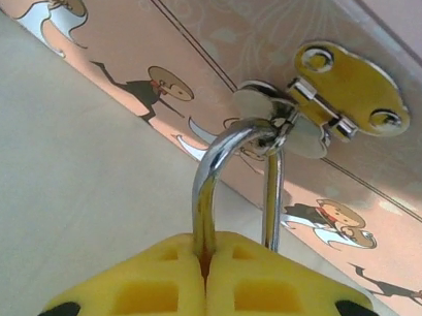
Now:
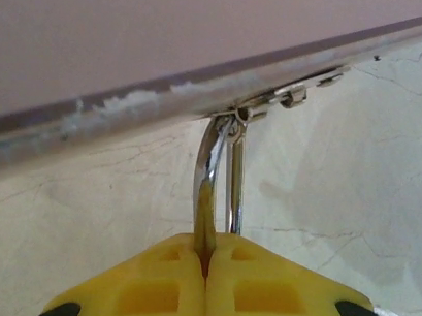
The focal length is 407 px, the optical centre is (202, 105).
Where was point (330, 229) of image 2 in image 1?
out of view
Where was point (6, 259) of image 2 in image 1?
out of view
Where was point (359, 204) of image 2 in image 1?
out of view
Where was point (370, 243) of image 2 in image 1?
out of view
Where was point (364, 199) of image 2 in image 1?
out of view
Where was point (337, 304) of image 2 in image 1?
on the gripper
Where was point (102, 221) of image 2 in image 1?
out of view
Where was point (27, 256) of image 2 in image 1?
out of view
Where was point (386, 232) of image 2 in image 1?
out of view
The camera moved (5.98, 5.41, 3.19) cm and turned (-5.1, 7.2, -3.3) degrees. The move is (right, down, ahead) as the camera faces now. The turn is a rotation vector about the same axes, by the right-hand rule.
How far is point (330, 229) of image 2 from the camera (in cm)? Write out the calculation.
Same point in image 1: out of view, so can't triangulate
Depth ≈ 17.4 cm
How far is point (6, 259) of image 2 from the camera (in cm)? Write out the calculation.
Same point in image 1: out of view, so can't triangulate
Depth ≈ 10.4 cm
